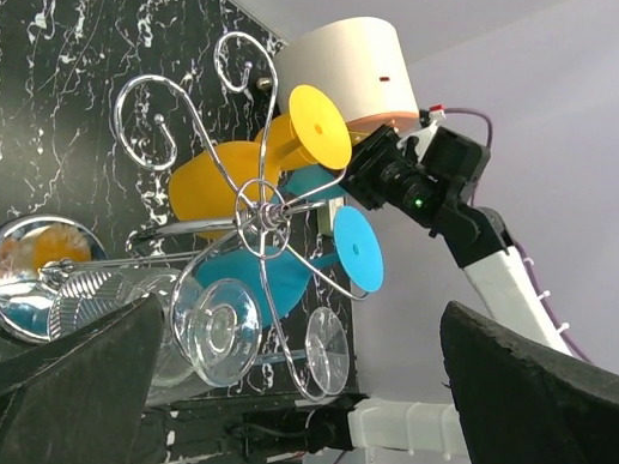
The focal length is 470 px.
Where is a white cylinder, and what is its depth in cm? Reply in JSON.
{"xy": [352, 59], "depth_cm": 74.4}
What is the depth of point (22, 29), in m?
0.537
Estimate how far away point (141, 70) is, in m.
0.669
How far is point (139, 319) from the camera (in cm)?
12.8
